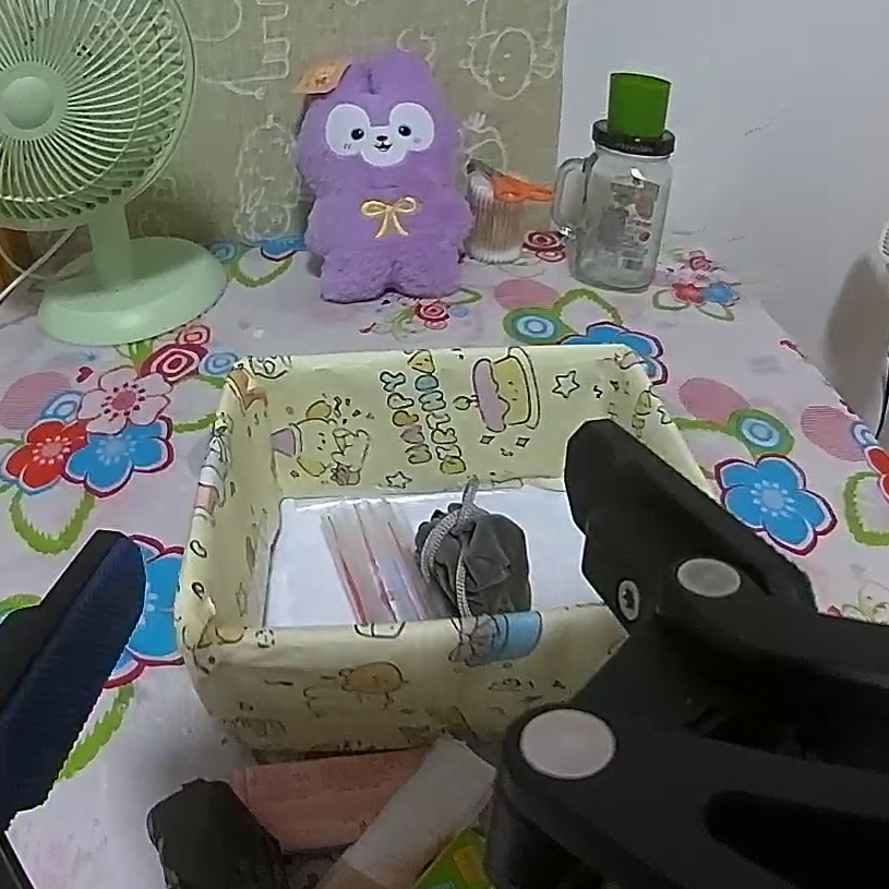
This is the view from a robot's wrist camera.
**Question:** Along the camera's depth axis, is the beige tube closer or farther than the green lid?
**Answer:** closer

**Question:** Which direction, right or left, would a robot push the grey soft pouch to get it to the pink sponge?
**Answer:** left

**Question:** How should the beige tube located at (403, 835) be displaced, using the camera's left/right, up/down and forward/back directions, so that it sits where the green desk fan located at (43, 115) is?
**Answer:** left by 223 mm, up by 318 mm and forward by 164 mm

